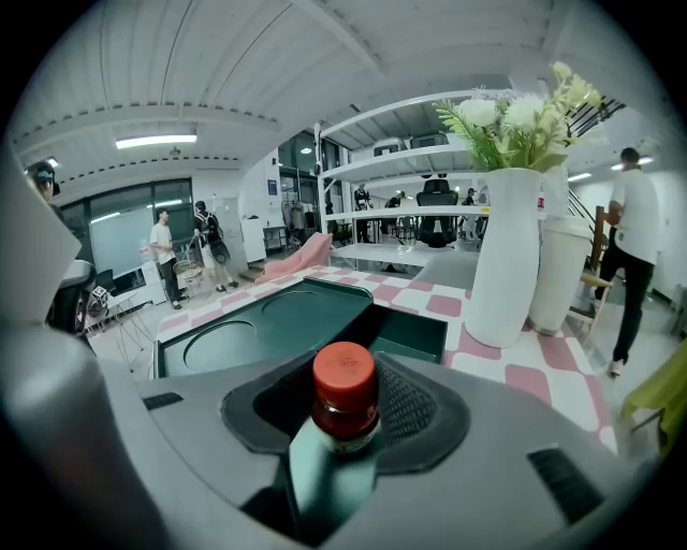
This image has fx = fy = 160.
From where the picture was taken, the spot at (x=261, y=213) is about 14 feet away.
Between the spot at (x=366, y=138) and the spot at (x=198, y=324), the object deeper in the scene is the spot at (x=366, y=138).
The distance separating the spot at (x=198, y=324) and the spot at (x=344, y=127) is roughly 6 feet.
From the lens, the spot at (x=350, y=133) is about 4 feet away.
From the viewpoint of this photo, the spot at (x=344, y=127) is 4 feet away.
The spot at (x=309, y=261) sits 4 feet from the camera.
